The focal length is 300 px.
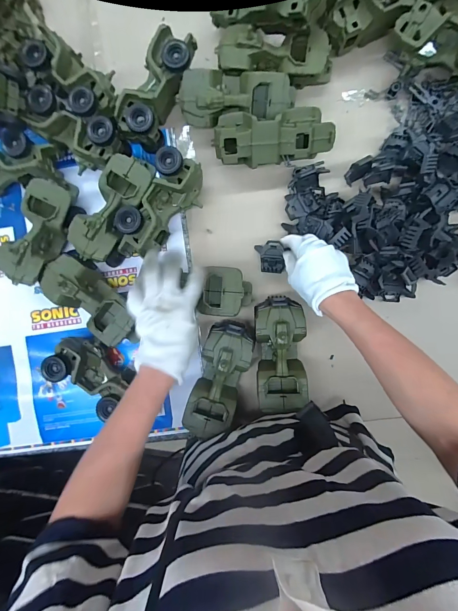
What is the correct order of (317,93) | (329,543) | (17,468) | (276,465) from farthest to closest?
(17,468), (317,93), (276,465), (329,543)

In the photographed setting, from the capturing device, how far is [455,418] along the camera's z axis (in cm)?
30.3

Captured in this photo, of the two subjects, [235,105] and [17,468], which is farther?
[17,468]

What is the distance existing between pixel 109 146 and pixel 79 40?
9.65 inches

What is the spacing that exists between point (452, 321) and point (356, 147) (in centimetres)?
50.8

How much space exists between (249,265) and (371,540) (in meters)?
0.415

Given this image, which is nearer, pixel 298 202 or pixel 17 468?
pixel 298 202

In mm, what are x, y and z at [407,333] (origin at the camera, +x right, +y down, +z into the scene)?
(487, 75, 830)

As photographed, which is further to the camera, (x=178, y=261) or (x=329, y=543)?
(x=178, y=261)

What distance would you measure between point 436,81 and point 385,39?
0.112 meters

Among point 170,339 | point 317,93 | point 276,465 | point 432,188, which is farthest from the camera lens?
point 317,93

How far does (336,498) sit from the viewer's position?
0.240 meters

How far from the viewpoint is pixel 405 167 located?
1.615 ft

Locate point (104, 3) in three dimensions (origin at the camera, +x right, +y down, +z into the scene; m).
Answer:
(-0.227, -0.549, 0.554)

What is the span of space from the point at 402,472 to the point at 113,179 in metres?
0.735

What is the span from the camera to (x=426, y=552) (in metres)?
0.183

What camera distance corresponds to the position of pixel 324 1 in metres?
0.447

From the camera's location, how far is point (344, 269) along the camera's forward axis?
431mm

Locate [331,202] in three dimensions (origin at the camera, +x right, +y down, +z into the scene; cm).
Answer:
(17.4, -17.7, 51.9)

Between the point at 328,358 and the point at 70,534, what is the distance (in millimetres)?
431

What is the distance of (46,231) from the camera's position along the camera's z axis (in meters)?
0.528

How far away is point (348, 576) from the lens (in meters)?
0.180

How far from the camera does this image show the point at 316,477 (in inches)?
10.82
